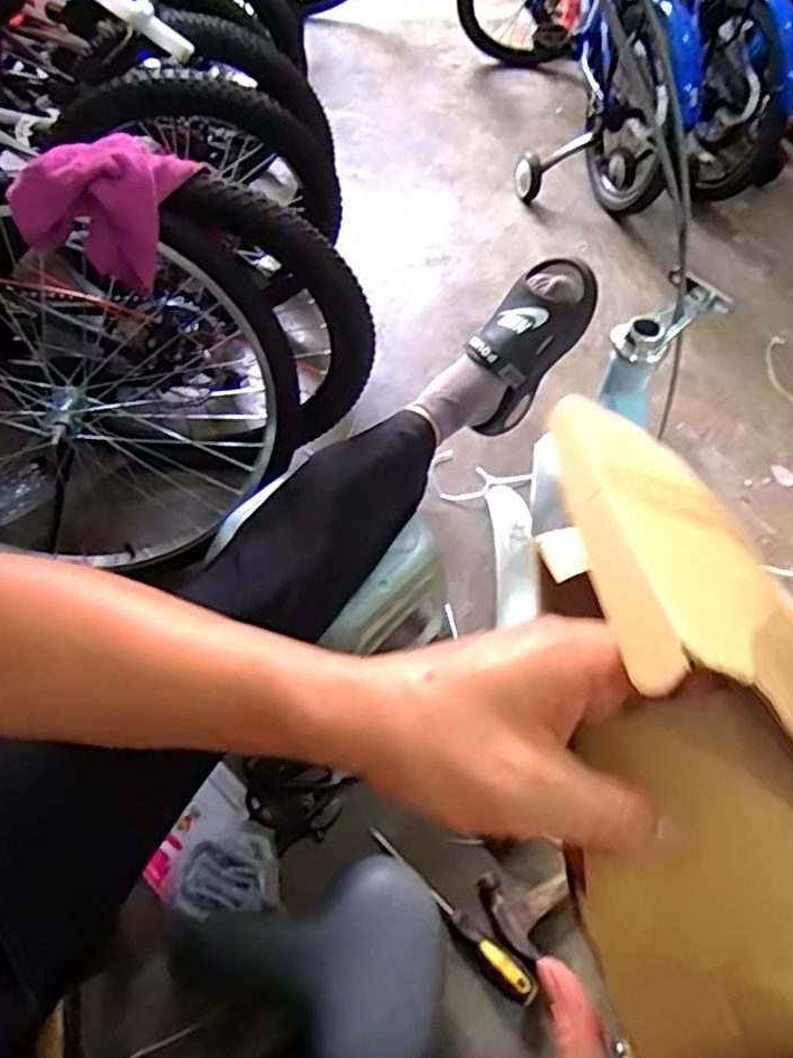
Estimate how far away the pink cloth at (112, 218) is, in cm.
76.6
